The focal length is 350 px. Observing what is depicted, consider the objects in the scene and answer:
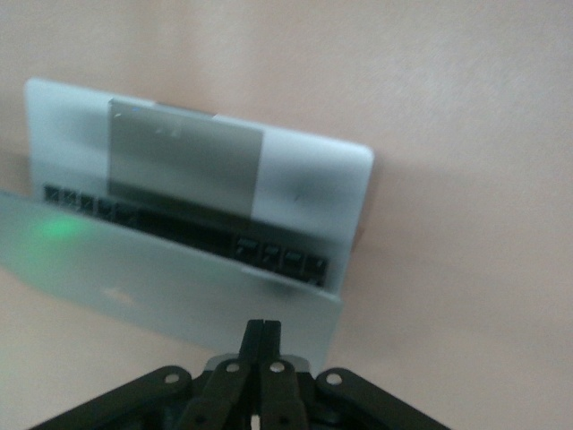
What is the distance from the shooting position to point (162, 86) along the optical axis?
278mm

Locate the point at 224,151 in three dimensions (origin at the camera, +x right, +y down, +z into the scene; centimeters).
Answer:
(-5.0, -5.0, 27.1)

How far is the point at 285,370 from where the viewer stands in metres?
0.116

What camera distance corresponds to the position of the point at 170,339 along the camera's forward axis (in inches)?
12.85

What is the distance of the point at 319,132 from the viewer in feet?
0.852

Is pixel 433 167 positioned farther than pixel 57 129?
No

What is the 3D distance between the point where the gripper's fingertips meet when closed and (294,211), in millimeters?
124

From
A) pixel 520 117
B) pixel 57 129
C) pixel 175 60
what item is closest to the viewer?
pixel 520 117

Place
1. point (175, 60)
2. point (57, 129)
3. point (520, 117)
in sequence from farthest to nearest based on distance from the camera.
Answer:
point (57, 129) → point (175, 60) → point (520, 117)

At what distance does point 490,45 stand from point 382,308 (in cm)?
20.4

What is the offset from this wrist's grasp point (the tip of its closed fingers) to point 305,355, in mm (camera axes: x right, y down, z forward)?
(23, 39, 82)

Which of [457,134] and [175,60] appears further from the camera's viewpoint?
[175,60]

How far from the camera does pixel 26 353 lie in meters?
0.385

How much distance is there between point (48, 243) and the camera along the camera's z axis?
276 millimetres

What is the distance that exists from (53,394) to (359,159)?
43.3 centimetres

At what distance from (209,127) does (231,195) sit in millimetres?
55

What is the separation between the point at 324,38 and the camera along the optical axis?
24.3 centimetres

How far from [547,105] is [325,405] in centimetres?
23.6

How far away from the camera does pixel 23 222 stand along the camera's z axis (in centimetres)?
26.6

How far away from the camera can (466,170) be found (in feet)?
0.801

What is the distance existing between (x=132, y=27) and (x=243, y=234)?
186mm

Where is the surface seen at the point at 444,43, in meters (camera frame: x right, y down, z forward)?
(0.103, -0.114, 0.227)

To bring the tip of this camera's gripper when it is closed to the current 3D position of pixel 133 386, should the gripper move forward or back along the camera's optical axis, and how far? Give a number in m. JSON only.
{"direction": "back", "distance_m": 0.059}

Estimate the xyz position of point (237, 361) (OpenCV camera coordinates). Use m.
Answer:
(-0.018, 0.050, 0.120)

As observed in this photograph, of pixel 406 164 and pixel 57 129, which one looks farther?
pixel 57 129

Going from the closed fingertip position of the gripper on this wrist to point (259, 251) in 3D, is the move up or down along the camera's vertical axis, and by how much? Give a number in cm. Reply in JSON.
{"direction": "up", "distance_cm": 3.1}

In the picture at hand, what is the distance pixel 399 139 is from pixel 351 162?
0.126ft
